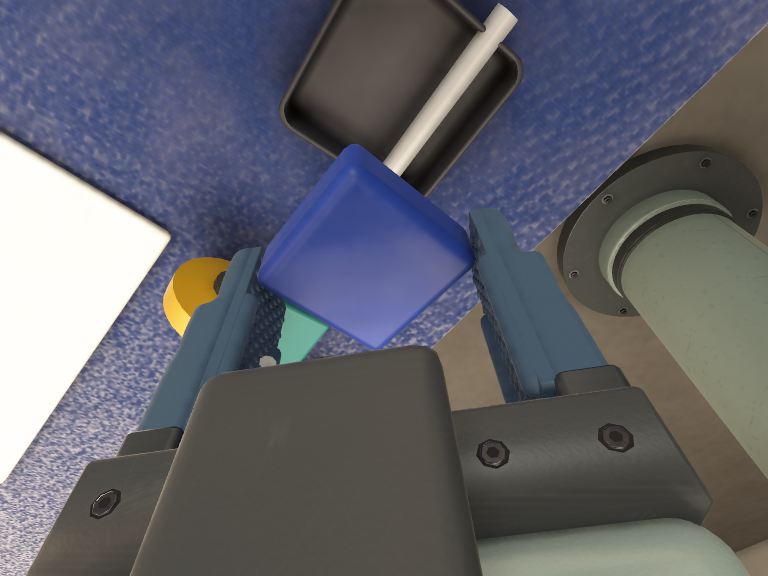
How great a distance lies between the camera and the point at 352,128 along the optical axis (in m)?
0.24

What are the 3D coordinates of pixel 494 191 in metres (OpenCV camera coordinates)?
(0.068, -0.060, 0.276)

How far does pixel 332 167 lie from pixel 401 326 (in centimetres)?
5.5

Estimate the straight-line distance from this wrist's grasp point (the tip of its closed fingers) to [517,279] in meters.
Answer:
0.06

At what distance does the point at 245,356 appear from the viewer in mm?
122

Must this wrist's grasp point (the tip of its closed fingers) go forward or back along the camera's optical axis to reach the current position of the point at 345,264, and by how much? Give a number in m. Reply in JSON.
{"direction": "back", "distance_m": 0.026}

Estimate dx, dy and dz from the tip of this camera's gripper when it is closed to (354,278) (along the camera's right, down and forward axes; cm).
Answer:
(-0.4, 0.6, -2.3)

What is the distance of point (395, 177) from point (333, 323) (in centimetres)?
5.0

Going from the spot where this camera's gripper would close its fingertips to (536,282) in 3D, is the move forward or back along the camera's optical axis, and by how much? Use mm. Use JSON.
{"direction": "back", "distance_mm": 47}

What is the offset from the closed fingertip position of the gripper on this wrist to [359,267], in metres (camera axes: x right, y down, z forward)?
(-0.003, 0.003, -0.025)

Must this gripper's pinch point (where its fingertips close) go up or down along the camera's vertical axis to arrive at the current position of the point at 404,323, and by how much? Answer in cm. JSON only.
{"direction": "down", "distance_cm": 2.1}

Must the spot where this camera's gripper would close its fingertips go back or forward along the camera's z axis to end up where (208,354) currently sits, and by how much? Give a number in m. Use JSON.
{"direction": "back", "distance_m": 0.048}

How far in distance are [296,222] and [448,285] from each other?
0.05 meters

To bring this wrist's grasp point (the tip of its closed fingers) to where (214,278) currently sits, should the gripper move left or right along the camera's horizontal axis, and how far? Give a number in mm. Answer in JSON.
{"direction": "left", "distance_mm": 87}

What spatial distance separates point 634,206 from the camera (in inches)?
41.75

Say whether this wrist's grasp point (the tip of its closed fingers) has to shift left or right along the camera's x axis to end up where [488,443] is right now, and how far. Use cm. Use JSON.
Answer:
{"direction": "right", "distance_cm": 2.0}

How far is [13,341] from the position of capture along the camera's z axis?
0.32 metres

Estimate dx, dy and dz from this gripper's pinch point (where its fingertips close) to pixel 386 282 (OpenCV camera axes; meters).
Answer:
(0.005, 0.007, -0.022)

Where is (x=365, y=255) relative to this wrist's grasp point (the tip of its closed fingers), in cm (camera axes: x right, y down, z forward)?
(-0.1, 0.0, -2.8)

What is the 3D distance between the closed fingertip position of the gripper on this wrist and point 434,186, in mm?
101
